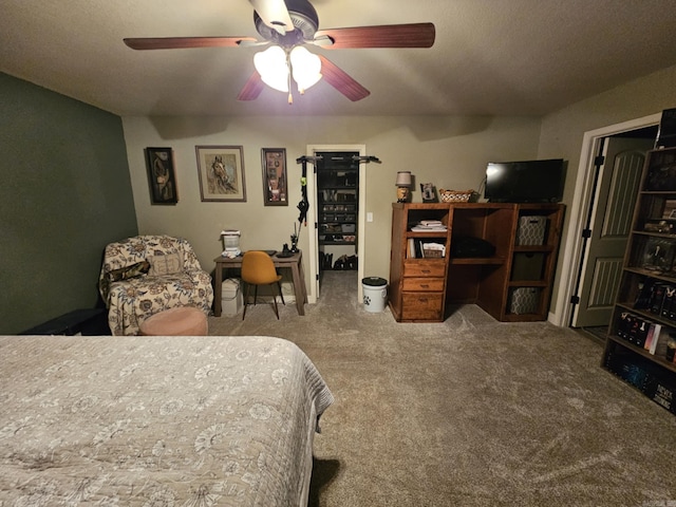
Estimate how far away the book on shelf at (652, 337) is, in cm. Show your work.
Endpoints: (656, 323), (650, 354)
Real size ≈ 22.8 cm
Size in the image = sqrt((656 - 650)^2 + (354 - 323)^2) = 32 px
Focal length ≈ 260 px
Distance = focal length * real size / size in the image = 260 * 22.8 / 32 = 185.2 cm
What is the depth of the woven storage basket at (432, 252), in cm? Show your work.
Endpoints: (422, 251), (445, 251)
Real size ≈ 25.5 cm
Size in the image = 445 - 422 = 23 px
Distance = focal length * real size / size in the image = 260 * 25.5 / 23 = 288.3 cm
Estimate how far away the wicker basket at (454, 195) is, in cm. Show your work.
Endpoints: (438, 192), (474, 193)
Real size ≈ 40.0 cm
Size in the image = sqrt((474 - 438)^2 + (193 - 192)^2) = 36 px
Distance = focal length * real size / size in the image = 260 * 40.0 / 36 = 288.9 cm
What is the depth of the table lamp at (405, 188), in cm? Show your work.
Endpoints: (404, 170), (404, 202)
Real size ≈ 37.0 cm
Size in the image = 202 - 170 = 32 px
Distance = focal length * real size / size in the image = 260 * 37.0 / 32 = 300.6 cm
